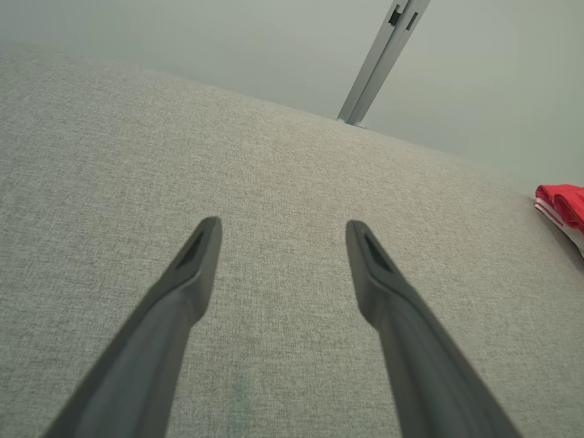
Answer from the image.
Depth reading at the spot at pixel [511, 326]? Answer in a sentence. The spot at pixel [511, 326] sits about 26 centimeters away.
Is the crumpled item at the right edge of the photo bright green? No, it's red with some white.
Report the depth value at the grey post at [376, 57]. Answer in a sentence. The grey post at [376, 57] sits about 66 centimeters away.
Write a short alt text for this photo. Open gripper above a grey fabric-like surface
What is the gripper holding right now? Nothing, its two fingers are open and empty.
